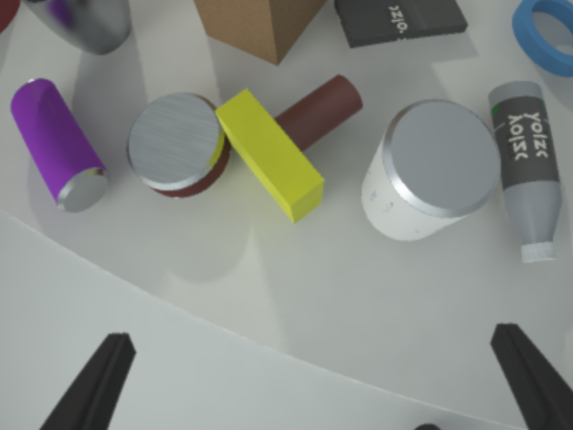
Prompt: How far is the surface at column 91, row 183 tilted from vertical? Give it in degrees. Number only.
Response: 1

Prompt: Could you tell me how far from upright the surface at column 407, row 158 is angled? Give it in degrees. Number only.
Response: 90

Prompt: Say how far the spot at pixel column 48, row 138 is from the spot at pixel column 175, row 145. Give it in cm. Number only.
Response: 11.5

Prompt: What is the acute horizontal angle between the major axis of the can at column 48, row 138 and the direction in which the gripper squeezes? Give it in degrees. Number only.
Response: 50

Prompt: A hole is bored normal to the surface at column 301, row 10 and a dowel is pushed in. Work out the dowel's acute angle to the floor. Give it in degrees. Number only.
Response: 0

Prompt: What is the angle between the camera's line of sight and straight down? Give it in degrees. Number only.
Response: 12

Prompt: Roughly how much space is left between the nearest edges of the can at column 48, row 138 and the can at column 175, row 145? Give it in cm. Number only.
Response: 2.3

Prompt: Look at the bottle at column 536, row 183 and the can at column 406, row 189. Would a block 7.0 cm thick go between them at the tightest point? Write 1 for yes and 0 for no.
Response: 0

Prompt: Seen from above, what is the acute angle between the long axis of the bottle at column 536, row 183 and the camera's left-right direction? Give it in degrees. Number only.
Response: 89

